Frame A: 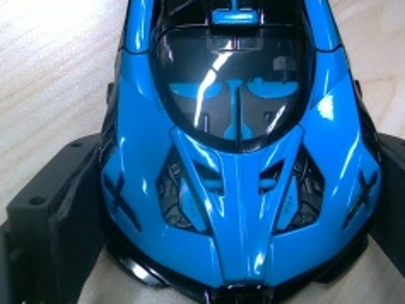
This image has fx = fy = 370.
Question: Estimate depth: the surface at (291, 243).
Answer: approximately 7.4 centimeters

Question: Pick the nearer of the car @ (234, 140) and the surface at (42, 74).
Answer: the car @ (234, 140)

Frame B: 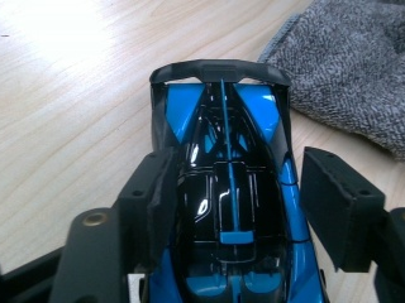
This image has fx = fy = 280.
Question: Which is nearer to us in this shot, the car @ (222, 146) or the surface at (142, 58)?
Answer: the car @ (222, 146)

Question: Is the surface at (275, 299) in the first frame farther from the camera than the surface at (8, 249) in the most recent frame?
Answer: no

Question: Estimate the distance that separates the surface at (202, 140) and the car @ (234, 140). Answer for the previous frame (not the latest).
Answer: approximately 0.7 centimeters

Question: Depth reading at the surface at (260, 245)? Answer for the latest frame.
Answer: approximately 8.3 centimeters

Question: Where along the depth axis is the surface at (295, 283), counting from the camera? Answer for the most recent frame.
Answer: approximately 8.0 centimeters

